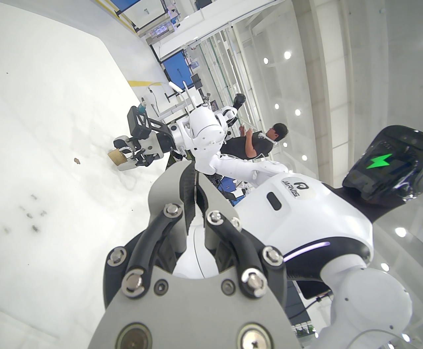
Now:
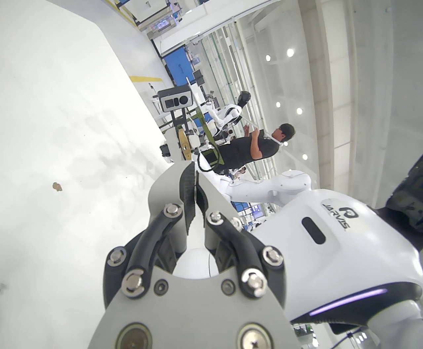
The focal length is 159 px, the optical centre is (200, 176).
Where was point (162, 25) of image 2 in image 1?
[160, 31]
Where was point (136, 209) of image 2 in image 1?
[132, 186]
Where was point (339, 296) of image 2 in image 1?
[291, 250]
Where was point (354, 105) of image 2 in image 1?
[350, 105]
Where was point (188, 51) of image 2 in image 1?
[186, 55]
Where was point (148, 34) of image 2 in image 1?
[147, 40]
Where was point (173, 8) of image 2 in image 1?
[171, 14]
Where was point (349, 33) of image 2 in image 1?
[343, 35]
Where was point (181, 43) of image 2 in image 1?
[180, 48]
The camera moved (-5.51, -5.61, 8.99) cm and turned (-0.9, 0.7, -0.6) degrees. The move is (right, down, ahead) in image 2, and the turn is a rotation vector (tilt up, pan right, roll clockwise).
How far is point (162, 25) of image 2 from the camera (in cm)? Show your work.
Same point in image 1: (160, 31)
Lens distortion: too large to triangulate
Depth ≈ 416.9 cm
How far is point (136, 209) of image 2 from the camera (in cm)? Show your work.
Same point in image 1: (132, 186)
Lens distortion: small
Without the rotation = (132, 186) rotated by (0.9, -0.7, 0.6) degrees = (130, 183)
Shift in y = 183 - 209 = -26 px
Pixels from centre = 183 - 176 = 7 px
Depth = (focal length * move down - pixels from centre * move ahead) / shift = (159 * (-5.61) - 7 * 8.99) / (-26) = (-891.99 - 62.93) / (-26) = -954.92 / (-26) = 36.7 cm
